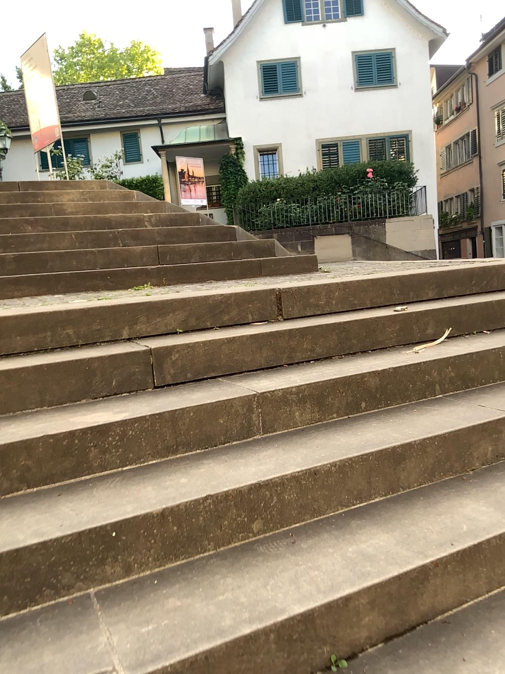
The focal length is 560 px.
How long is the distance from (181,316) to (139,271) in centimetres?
164

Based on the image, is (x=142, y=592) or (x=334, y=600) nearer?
(x=334, y=600)

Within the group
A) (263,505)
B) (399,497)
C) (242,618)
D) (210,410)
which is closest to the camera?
(242,618)

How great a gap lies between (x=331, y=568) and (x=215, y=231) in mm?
3750

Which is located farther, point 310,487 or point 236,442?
point 236,442

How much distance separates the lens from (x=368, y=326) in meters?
2.43

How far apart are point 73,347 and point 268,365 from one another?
74cm

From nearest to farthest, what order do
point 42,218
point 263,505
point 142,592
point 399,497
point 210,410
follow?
point 142,592, point 263,505, point 399,497, point 210,410, point 42,218

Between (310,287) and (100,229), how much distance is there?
2381 millimetres

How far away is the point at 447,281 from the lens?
9.48 feet

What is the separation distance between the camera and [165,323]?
2.29 m

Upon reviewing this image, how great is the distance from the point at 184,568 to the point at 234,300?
1.35 metres

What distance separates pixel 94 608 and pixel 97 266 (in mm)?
2887

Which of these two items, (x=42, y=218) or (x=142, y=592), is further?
(x=42, y=218)

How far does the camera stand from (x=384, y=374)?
2.06 m

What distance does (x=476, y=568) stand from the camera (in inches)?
52.5

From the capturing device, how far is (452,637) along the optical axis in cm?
123

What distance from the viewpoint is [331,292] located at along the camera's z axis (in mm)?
2680

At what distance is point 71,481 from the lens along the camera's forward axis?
153 cm

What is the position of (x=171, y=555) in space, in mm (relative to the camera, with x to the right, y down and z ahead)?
(-194, 545, 1353)

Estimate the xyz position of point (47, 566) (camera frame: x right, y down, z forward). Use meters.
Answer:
(-0.45, 0.52, 1.23)

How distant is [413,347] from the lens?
7.64 ft

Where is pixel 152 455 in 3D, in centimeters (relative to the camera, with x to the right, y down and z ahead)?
(-29, 37, 166)
